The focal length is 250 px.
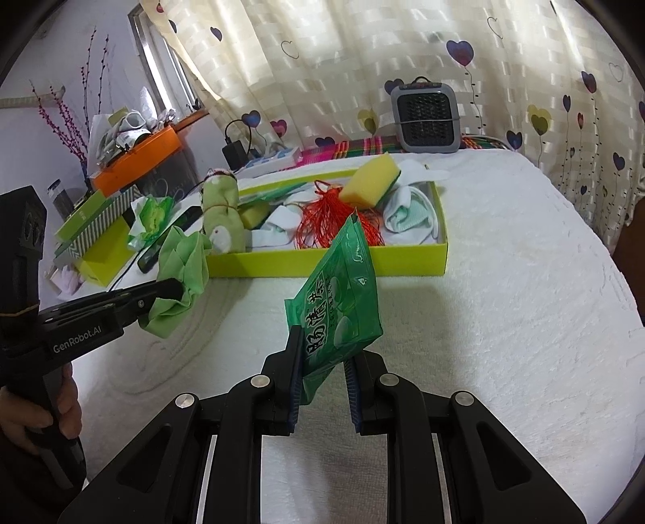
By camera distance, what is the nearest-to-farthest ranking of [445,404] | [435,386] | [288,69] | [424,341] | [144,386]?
[445,404], [435,386], [424,341], [144,386], [288,69]

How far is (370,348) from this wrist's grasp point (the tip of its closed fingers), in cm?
4.8

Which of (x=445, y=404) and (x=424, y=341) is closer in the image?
(x=445, y=404)

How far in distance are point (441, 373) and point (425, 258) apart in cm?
8.4

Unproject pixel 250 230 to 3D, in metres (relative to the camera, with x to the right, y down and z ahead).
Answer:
(-0.084, -0.047, 0.284)

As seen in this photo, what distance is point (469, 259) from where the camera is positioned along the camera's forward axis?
18.7 centimetres

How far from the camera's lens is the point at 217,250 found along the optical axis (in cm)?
23.8

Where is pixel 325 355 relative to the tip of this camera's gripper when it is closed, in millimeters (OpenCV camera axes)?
(1, -5, -41)

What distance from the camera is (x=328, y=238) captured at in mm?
215

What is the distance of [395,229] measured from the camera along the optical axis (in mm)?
216

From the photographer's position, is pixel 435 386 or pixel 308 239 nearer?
pixel 435 386

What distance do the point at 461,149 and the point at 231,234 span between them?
422 millimetres

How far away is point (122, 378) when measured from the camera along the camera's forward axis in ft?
0.633

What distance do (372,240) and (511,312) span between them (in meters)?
0.125

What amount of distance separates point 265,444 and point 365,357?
10.0 cm

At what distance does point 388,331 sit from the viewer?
16.5cm

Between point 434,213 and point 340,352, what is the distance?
0.169m

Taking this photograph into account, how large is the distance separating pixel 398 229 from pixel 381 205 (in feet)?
0.095

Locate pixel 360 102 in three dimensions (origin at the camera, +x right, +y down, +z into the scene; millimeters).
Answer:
(90, -378, 461)

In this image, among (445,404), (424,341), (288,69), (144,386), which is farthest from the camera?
(288,69)

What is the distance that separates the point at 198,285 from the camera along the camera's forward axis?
0.169 metres

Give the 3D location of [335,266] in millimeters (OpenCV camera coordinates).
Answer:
(6, -2, 99)

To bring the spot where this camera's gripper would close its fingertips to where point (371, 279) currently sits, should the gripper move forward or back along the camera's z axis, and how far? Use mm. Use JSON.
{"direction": "back", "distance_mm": 51}

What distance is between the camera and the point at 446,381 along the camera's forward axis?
0.126 metres

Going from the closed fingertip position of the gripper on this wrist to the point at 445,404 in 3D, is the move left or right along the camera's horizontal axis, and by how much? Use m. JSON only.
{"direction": "right", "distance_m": 0.041}

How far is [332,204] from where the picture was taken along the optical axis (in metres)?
0.221
